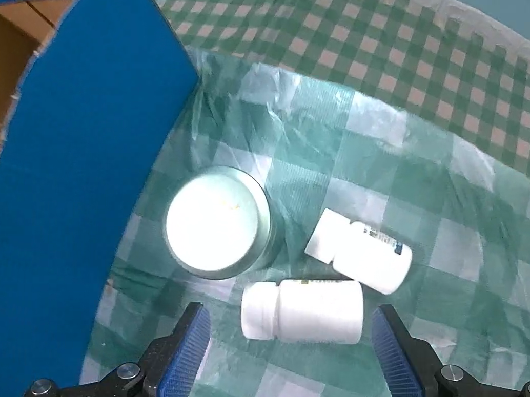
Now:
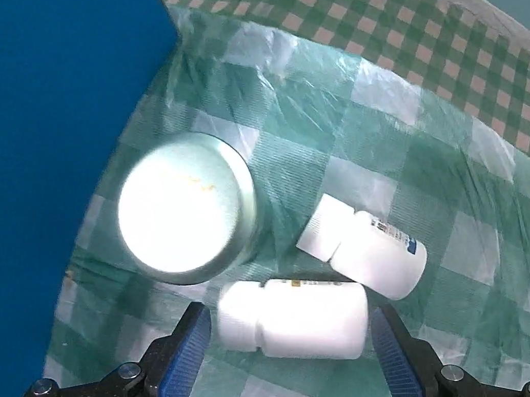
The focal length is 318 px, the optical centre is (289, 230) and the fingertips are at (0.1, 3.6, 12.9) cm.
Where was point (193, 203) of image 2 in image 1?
[226, 218]
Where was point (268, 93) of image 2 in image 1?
[278, 126]
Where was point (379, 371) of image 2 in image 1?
[377, 362]
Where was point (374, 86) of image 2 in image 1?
[365, 116]
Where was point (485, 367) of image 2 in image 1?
[475, 354]
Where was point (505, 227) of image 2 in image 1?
[486, 229]
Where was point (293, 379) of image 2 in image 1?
[305, 366]
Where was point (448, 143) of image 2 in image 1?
[432, 160]
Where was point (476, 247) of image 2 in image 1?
[460, 248]
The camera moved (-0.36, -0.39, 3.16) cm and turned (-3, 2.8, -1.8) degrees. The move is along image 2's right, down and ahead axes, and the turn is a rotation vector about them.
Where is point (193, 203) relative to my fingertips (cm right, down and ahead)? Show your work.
Same point in image 1: (226, 218)
Lens distortion: too large to triangulate
Depth ≈ 8.3 cm
Right of the camera = (x - centre x) · depth / focal length = (193 - 289) · 8.3 / 318 = -2.5 cm
Down from the camera = (y - centre y) · depth / focal length = (203 - 230) · 8.3 / 318 = -0.7 cm
Offset = (right, down, depth) - fingertips = (-2.5, -0.7, 8.3) - (0.1, 3.6, 12.9) = (-2.6, -4.3, -4.6) cm
Between the fingers? no
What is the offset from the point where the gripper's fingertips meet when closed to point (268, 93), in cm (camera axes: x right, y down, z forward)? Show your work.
Same point in image 1: (278, 126)
Lens distortion: too large to triangulate
Depth ≈ 14.7 cm
Right of the camera ≈ -1.0 cm
Down from the camera ≈ -6.8 cm
Offset = (right, down, depth) - fingertips = (-1.0, -6.8, 14.7) - (0.1, 3.6, 12.9) = (-1.1, -10.4, 1.8) cm
Between the fingers? no
